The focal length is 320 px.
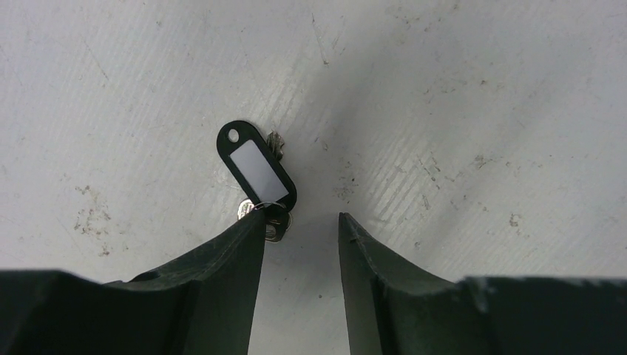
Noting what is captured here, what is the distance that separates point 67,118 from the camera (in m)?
0.148

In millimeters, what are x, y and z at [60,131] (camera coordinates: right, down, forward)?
(-119, -24, 150)

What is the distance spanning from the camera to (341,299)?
165mm

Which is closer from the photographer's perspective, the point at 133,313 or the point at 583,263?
the point at 133,313

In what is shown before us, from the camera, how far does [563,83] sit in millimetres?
134

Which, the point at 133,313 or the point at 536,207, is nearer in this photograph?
the point at 133,313

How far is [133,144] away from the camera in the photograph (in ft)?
0.492

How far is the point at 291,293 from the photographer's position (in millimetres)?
165

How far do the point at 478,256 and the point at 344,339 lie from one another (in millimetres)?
81

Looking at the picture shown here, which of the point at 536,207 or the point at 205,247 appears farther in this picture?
the point at 536,207

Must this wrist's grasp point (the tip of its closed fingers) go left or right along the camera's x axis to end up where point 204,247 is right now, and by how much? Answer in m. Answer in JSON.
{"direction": "left", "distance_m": 0.028}

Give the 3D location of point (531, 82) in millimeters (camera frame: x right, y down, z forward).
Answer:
(94, -42, 135)

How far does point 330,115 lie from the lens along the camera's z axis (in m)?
0.142

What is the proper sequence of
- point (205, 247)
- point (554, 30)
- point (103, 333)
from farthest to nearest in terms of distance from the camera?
point (554, 30) > point (205, 247) > point (103, 333)

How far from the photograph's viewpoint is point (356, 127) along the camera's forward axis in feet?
0.469

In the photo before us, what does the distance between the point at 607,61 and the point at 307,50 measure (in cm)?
12.5

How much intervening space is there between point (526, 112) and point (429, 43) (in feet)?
0.171

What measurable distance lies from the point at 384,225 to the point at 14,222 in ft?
0.618

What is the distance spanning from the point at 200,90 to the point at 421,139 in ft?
0.331

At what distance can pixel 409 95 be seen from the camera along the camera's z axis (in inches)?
5.46

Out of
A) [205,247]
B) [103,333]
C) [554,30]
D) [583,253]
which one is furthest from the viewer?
[583,253]

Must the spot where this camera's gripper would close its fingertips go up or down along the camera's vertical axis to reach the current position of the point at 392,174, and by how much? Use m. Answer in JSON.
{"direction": "up", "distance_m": 0.020}

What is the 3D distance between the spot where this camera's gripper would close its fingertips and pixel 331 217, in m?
0.015

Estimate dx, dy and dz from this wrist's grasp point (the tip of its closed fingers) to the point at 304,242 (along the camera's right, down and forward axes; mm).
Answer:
(1, 13, 8)

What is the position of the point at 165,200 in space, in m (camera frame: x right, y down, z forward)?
(-0.071, 0.009, 0.156)

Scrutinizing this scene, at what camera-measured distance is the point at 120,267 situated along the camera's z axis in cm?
16.6
